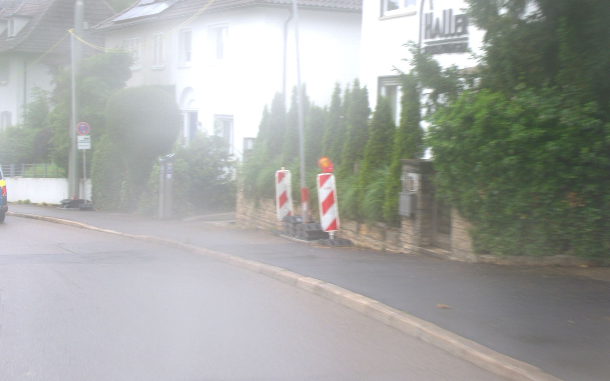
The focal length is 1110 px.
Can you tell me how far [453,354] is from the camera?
922 centimetres

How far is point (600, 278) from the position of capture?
14161mm

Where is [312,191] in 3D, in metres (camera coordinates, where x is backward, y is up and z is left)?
(-20.51, -0.03, -0.14)

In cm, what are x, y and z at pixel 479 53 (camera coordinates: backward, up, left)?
(-2155, 265, -338)

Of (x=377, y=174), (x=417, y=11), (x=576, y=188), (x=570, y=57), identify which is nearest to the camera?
(x=576, y=188)

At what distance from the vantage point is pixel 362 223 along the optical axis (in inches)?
757

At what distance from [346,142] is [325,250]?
2.32 meters

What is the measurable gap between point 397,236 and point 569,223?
439 centimetres

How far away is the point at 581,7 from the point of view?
14.8 metres

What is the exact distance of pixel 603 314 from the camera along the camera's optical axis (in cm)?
1124

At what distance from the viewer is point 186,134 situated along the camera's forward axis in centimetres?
3265

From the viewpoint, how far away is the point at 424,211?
16807 mm

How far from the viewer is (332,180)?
1988 centimetres

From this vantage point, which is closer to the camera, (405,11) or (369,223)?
(369,223)

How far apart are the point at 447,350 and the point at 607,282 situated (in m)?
5.37

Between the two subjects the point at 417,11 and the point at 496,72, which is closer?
the point at 496,72

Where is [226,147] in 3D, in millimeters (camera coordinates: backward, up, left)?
(-31983, 1220, 2264)

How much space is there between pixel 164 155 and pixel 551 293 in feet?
67.7

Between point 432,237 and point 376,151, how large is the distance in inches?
142

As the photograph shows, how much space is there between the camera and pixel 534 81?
14.8 m

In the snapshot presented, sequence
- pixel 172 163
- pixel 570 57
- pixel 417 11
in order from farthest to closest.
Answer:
1. pixel 172 163
2. pixel 417 11
3. pixel 570 57

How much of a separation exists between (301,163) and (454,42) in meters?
3.99

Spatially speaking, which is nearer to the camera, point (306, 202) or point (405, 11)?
point (306, 202)
